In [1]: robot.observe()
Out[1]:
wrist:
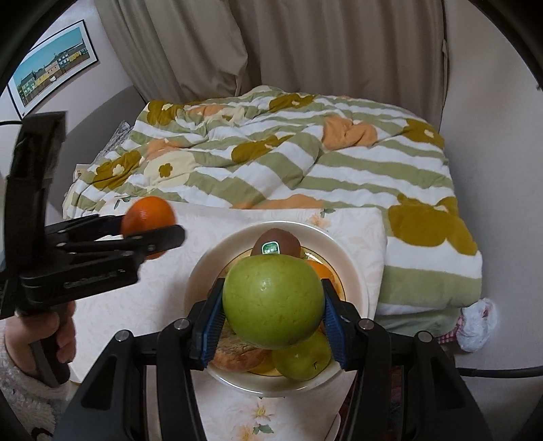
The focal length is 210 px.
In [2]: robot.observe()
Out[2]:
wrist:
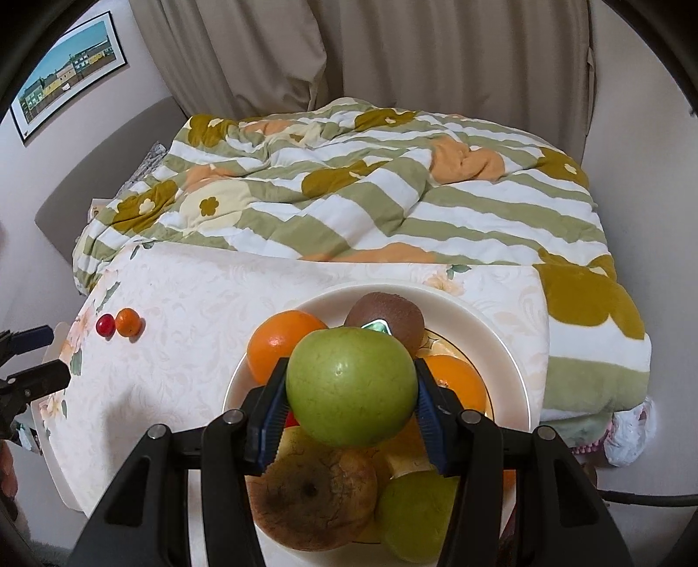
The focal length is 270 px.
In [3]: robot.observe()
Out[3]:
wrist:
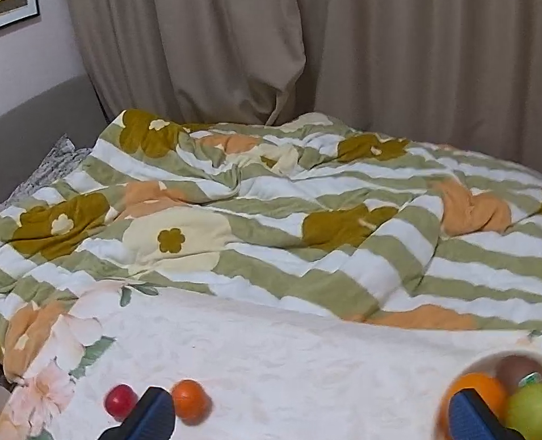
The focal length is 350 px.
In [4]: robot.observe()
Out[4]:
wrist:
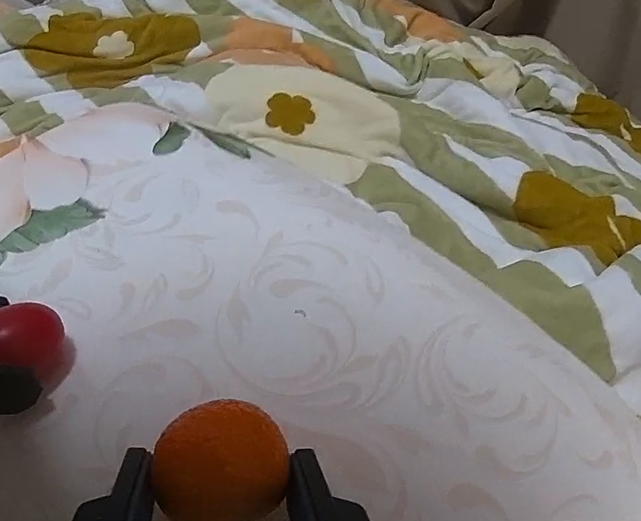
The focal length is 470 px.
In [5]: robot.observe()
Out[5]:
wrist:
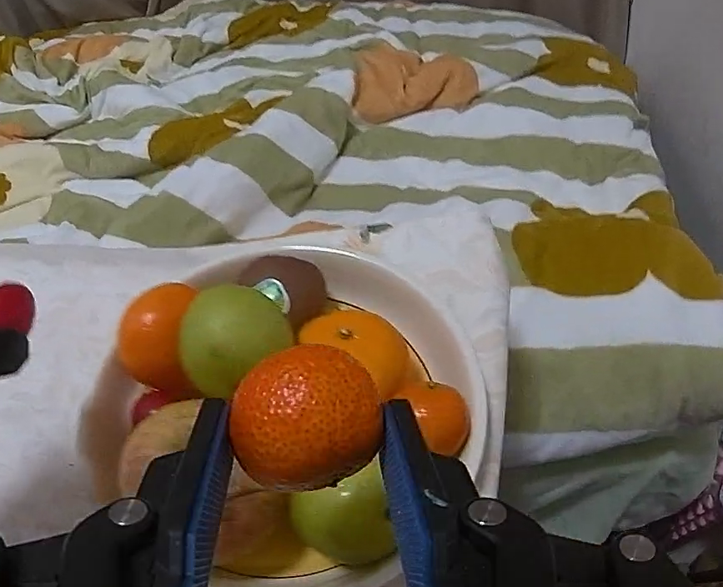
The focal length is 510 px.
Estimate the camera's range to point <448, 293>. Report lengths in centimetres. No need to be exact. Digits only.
30
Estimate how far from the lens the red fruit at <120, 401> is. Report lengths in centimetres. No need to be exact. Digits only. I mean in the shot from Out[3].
27
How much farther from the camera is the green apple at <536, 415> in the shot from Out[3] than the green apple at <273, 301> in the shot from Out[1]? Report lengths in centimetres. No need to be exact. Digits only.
8
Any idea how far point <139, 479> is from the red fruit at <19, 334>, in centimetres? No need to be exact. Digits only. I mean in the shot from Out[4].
7
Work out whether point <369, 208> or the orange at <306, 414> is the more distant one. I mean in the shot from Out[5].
point <369, 208>
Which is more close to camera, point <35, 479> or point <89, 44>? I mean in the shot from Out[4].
point <35, 479>
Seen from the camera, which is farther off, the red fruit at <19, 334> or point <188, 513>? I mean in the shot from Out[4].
red fruit at <19, 334>
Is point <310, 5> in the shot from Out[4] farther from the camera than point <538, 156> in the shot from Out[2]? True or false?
True
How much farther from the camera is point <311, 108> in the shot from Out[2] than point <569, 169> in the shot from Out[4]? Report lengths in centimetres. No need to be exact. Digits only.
42
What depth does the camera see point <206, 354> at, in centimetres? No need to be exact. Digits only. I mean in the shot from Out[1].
6
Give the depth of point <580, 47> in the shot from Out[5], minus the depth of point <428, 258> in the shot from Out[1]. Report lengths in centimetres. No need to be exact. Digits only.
57
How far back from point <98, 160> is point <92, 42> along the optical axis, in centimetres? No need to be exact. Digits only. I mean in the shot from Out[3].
25
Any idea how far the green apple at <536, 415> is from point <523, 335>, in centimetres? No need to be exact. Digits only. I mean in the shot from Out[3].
16
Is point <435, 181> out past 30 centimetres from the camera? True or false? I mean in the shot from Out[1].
True
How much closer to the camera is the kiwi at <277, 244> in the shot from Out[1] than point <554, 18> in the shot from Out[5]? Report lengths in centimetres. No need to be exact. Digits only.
93
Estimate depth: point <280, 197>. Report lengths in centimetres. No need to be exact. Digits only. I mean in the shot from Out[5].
63
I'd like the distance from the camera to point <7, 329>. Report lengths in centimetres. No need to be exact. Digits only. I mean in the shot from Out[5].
15
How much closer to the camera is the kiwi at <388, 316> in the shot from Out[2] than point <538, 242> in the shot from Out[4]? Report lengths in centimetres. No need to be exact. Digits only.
33
